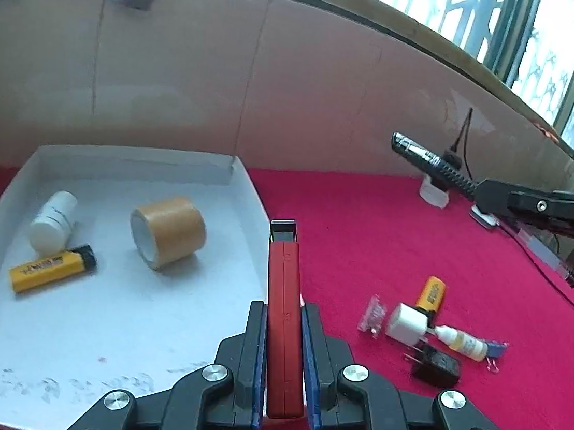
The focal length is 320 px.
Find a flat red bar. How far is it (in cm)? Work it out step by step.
Location: (284, 271)
Opposite edges: (267, 319), (301, 319)
Apparent size = 301 - 267 = 34 px
Real size ≈ 1.2 cm
Depth = focal length · real size / apparent size = 320 · 1.2 / 34 = 11.3 cm
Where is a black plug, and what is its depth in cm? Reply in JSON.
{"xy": [436, 367], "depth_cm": 22.5}
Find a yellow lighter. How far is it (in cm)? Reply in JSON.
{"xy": [50, 269], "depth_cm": 20.2}
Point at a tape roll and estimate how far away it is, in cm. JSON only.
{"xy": [169, 230], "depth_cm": 24.2}
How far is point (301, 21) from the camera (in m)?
0.34
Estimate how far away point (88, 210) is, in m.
0.29
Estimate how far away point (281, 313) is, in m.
0.11
